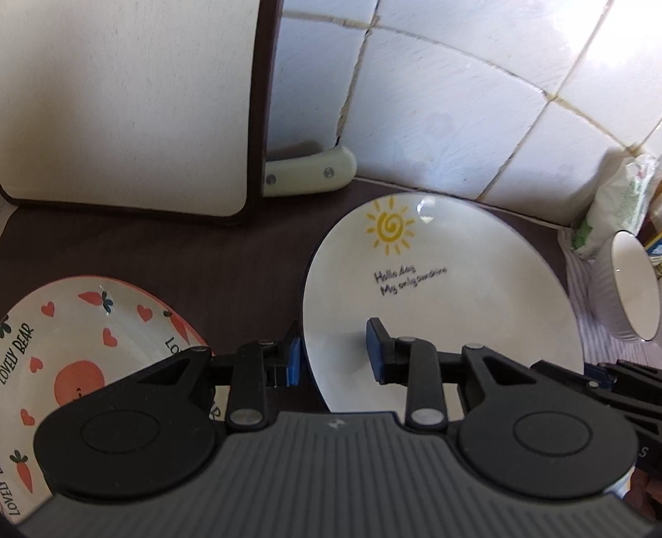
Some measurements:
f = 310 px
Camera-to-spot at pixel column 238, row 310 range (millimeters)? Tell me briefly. Maybe 176 mm.
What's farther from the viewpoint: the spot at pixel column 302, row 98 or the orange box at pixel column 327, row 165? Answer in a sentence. I can't find the orange box in this picture.
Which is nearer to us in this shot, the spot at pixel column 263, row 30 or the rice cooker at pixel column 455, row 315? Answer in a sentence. I can't tell, because I don't see any rice cooker.
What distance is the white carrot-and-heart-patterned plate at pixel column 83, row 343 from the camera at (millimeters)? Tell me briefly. Roughly 136 mm.
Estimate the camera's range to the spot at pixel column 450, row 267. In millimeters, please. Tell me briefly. 213 mm or so.
